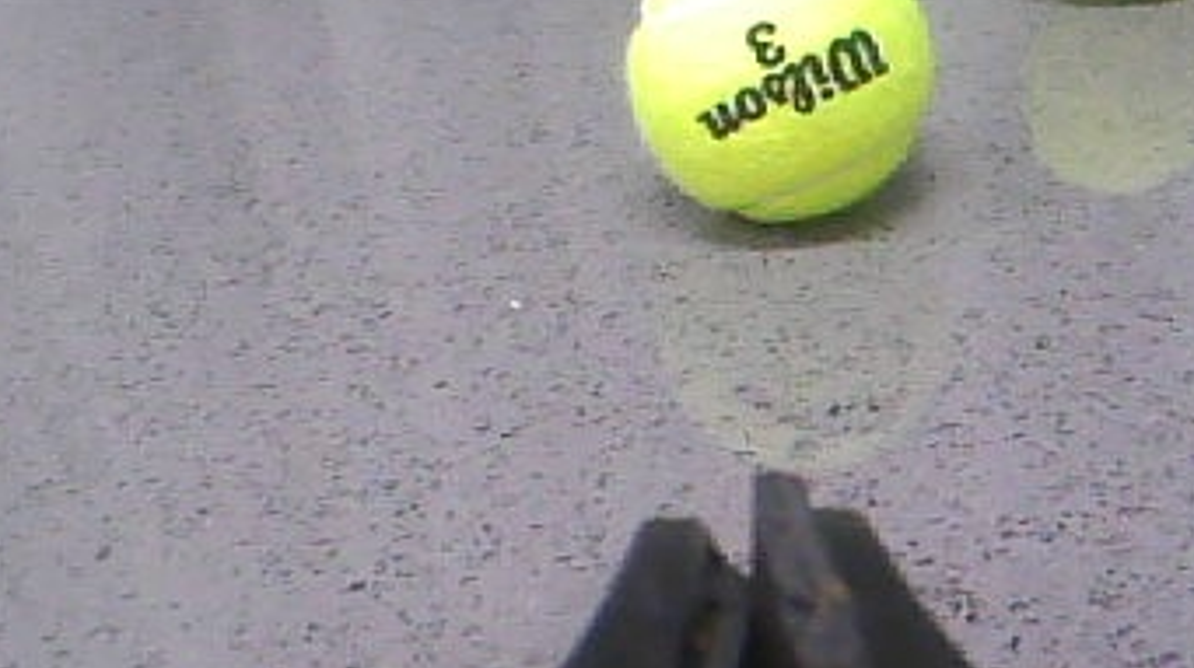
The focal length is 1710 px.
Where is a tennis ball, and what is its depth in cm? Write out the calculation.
Pixel: (782, 43)
Opposite edges: (634, 24), (922, 111)
Size in the image = √((922 − 634)² + (111 − 24)²) = 301 px
Real size ≈ 6.6 cm
Distance = focal length × real size ÷ size in the image = 1710 × 6.6 ÷ 301 = 37.5 cm
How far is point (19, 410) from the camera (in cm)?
34.7
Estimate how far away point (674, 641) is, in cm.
9.7
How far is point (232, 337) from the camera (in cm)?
36.8
